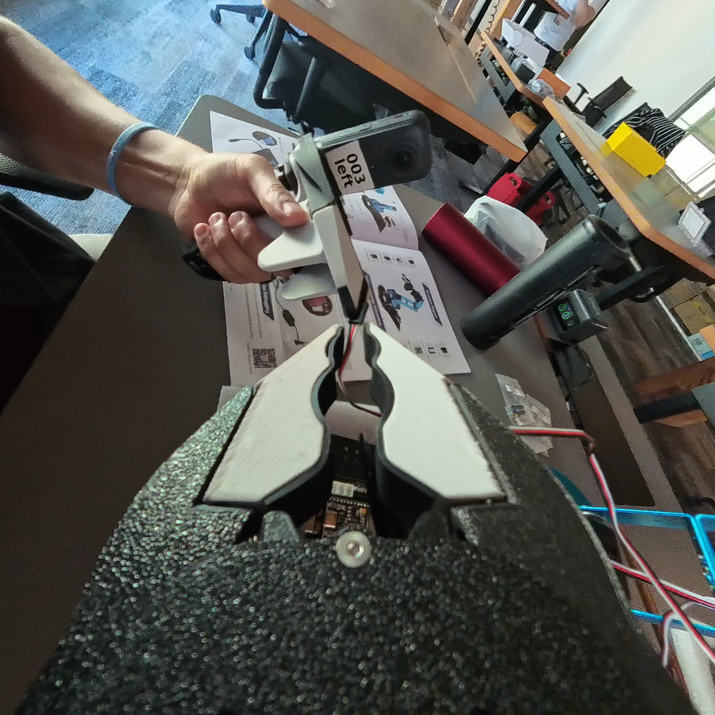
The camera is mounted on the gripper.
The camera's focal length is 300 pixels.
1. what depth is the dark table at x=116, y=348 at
I'd estimate 22.8 cm.
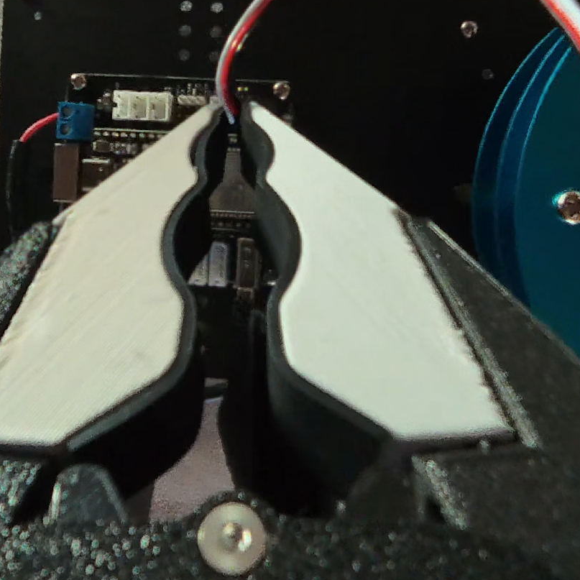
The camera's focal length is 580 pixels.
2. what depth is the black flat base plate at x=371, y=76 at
I'd estimate 17.9 cm.
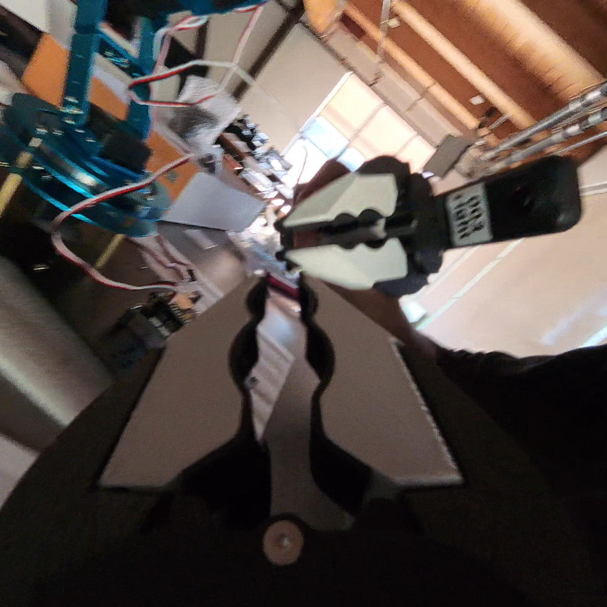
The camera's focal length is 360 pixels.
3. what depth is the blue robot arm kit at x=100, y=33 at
I'd estimate 23.7 cm.
